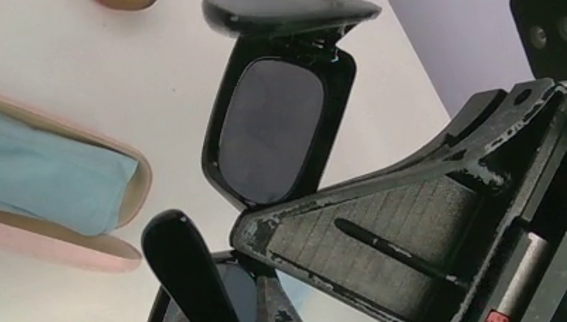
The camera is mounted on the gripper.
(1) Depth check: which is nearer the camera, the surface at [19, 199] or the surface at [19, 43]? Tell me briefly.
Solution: The surface at [19, 199] sits closer.
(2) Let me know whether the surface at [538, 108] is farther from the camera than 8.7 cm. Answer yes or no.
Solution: Yes.
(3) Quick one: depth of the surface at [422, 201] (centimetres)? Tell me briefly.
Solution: That's 21.3 cm.
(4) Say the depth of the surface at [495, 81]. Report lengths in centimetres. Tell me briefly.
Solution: It's roughly 79.0 cm from the lens.
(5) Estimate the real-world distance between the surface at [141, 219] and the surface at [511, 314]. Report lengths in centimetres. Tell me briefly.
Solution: It's about 28.3 cm.
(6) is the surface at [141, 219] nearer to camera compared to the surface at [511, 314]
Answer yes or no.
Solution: No.
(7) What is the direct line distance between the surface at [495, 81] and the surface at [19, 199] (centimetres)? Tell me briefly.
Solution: Estimated: 61.6 cm.
